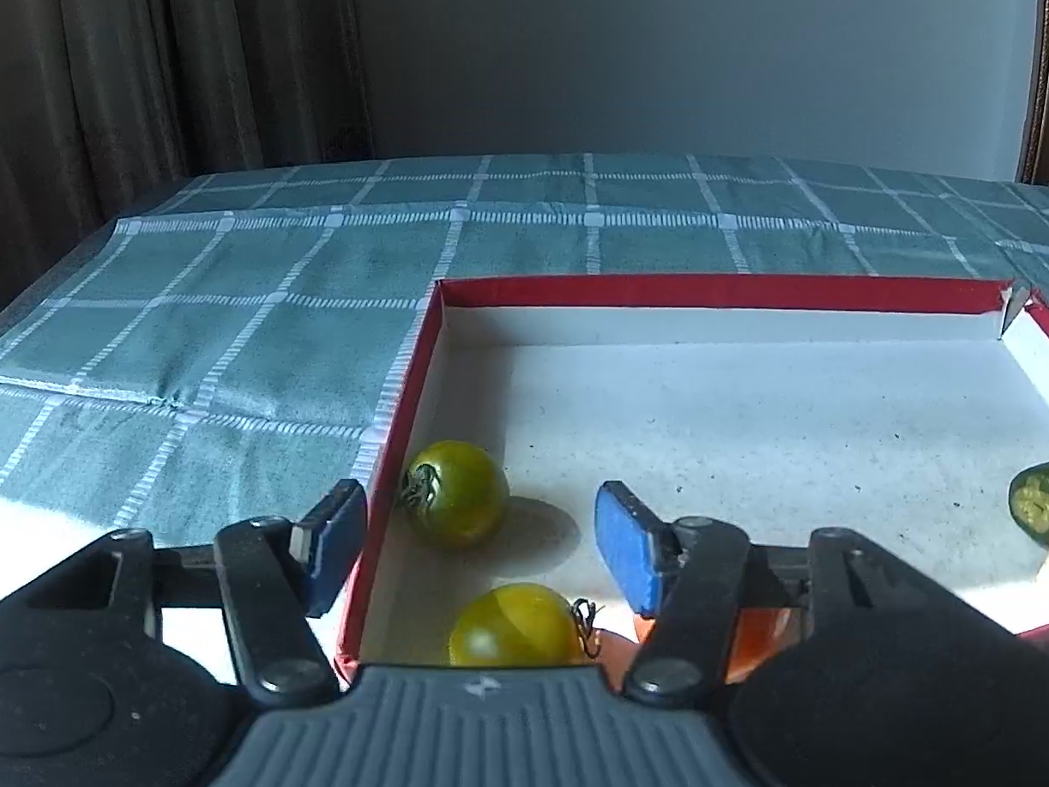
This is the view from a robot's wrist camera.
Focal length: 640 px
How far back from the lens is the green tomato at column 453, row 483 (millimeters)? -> Maybe 187 millimeters.
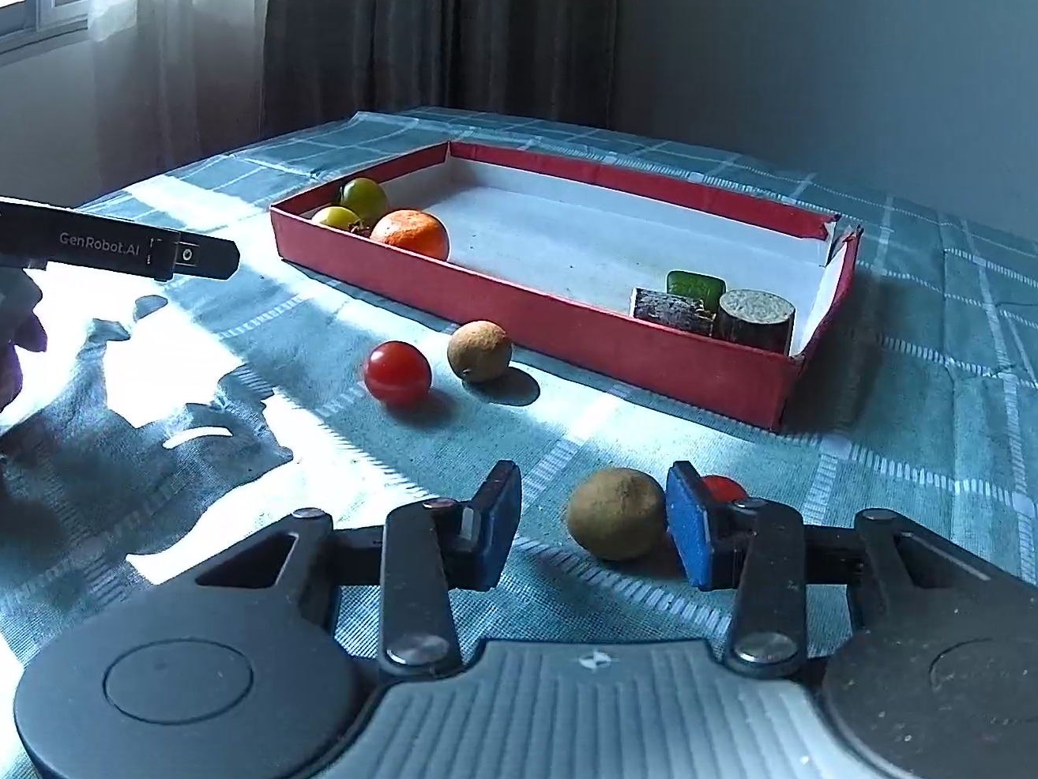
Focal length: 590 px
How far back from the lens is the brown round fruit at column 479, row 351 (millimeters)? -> Maybe 231 millimeters.
